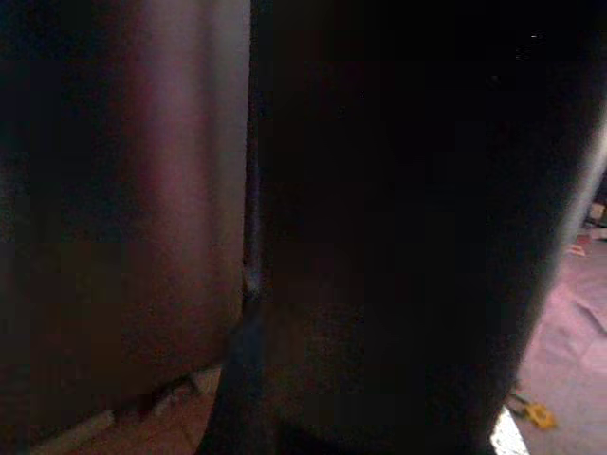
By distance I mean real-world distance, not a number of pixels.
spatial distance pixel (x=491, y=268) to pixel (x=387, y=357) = 1.9 cm
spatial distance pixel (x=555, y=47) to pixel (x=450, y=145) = 1.2 cm
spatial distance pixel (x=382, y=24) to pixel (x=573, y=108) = 2.1 cm
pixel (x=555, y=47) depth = 3.6 cm
